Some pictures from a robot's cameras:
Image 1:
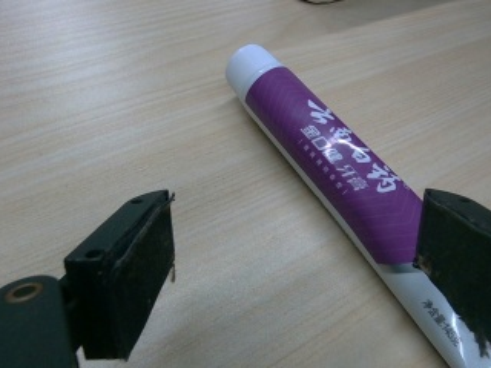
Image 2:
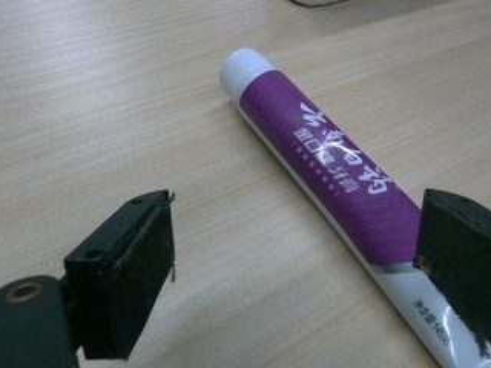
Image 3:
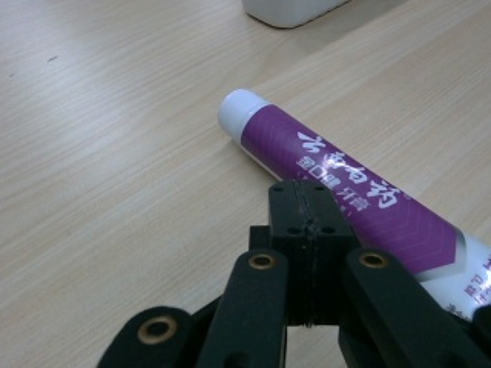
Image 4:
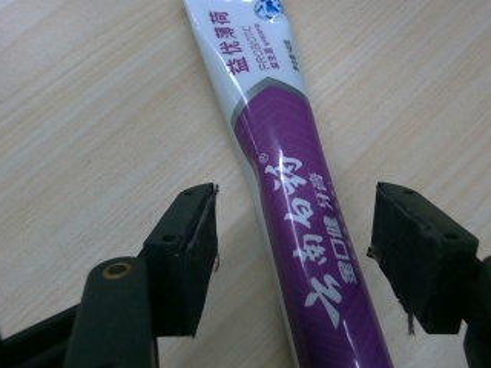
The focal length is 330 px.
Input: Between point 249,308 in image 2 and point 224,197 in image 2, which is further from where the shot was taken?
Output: Point 224,197 in image 2.
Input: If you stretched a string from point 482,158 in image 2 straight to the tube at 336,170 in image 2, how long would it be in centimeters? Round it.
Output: 10 cm.
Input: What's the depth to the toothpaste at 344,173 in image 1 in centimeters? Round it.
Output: 14 cm.
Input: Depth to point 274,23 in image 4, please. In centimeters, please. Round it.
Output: 14 cm.
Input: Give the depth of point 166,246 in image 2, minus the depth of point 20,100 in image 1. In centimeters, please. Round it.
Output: -9 cm.
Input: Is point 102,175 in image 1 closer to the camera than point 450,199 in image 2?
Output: No.
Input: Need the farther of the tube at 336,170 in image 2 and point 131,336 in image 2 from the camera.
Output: The tube at 336,170 in image 2.
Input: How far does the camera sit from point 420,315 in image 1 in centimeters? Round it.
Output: 12 cm.
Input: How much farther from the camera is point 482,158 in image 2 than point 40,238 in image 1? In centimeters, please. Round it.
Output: 4 cm.
